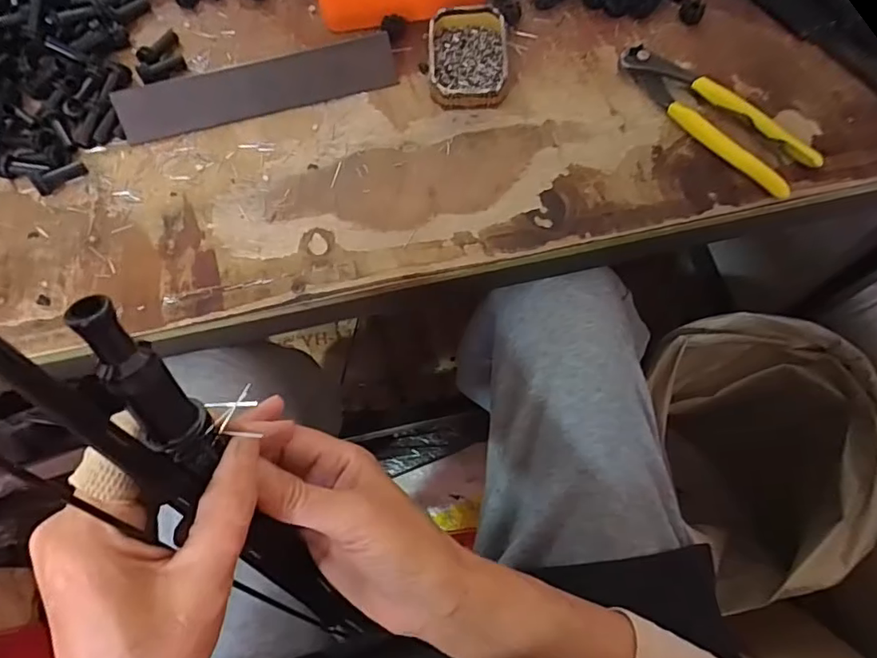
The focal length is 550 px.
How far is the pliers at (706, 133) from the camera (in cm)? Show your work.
Edge pixels: (638, 44), (809, 168)
Real size across the line of sight: about 16.1 cm
Size in the image = sqrt((809 - 638)^2 + (168 - 44)^2) = 211 px
Distance from the camera = focal length * real size / size in the image = 550 * 16.1 / 211 = 42.0 cm
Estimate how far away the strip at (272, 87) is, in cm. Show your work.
Edge pixels: (118, 119), (394, 56)
Real size across the line of sight: about 22.5 cm
Size in the image = sqrt((394 - 118)^2 + (119 - 56)^2) = 283 px
Distance from the camera = focal length * real size / size in the image = 550 * 22.5 / 283 = 43.7 cm
